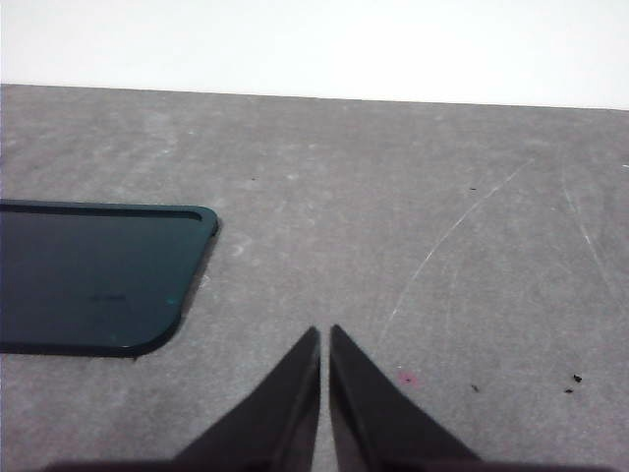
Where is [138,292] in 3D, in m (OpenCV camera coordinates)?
(-0.125, 0.039, 0.301)

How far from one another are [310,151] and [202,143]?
0.128 meters

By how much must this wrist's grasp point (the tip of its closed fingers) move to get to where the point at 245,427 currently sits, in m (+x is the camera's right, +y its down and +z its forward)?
(-0.014, 0.003, -0.049)

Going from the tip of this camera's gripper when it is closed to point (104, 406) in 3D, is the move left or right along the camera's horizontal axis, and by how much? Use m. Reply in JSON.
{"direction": "left", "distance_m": 0.114}

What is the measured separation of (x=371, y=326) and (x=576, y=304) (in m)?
0.149

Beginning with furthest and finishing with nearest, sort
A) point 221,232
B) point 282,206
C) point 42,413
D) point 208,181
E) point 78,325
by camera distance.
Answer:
point 208,181
point 282,206
point 221,232
point 78,325
point 42,413

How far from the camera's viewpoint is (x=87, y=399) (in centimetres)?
23.4

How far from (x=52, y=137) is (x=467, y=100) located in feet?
1.865

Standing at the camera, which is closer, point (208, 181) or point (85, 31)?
point (208, 181)

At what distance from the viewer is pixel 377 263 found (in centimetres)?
34.3

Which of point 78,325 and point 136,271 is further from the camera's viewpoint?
point 136,271

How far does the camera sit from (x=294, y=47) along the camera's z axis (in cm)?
64.8

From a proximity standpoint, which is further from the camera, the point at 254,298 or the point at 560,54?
the point at 560,54

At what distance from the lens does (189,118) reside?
0.595 meters

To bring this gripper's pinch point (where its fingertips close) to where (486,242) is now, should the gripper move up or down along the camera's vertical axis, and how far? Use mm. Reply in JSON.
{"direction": "up", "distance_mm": 23}

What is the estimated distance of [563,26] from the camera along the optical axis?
2.027 ft

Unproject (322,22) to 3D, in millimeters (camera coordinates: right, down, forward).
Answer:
(1, -300, 628)

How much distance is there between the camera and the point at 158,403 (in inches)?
9.22

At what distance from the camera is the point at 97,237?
35.3cm

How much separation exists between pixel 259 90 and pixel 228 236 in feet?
1.273

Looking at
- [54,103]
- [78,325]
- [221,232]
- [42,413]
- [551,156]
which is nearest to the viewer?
[42,413]

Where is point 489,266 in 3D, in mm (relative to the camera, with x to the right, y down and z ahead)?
(129, 25, 343)

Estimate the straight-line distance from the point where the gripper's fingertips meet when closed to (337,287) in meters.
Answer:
0.194

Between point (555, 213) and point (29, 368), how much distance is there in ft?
1.405

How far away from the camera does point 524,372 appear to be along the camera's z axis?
260 mm

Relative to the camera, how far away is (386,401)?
0.082 m

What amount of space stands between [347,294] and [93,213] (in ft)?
0.767
